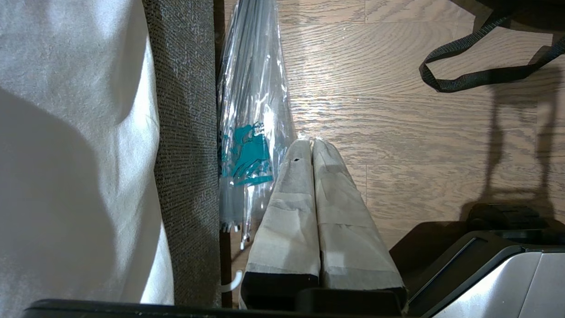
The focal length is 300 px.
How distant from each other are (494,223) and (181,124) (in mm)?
520

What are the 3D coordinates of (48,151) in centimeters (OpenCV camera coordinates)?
(-13.0, -0.4, 16.4)

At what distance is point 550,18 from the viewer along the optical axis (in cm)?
53.4

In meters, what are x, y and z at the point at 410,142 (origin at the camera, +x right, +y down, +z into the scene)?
(0.241, -0.031, 0.561)

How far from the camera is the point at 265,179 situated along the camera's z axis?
0.470 m

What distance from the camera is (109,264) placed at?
0.203 meters

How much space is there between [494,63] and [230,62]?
0.482m

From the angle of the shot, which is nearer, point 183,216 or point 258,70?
point 183,216

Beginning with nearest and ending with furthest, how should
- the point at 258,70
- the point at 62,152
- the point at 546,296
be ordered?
the point at 62,152 → the point at 546,296 → the point at 258,70

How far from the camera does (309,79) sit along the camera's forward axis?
56.8 cm

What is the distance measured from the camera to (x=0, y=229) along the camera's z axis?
0.143 meters

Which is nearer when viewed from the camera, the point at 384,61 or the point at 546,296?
the point at 546,296

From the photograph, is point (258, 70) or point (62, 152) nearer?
point (62, 152)

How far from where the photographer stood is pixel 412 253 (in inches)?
22.43

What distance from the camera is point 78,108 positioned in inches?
7.13

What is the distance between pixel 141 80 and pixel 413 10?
519 millimetres

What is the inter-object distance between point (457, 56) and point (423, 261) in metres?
0.391

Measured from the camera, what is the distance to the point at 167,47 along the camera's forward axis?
28.5 cm

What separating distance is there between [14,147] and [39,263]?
0.064 metres

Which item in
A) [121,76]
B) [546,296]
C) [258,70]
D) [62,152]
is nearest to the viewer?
[62,152]

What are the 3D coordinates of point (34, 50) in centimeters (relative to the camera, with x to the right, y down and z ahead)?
(-12.9, -5.6, 15.4)

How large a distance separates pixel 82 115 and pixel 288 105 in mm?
406

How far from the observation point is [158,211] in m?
0.258
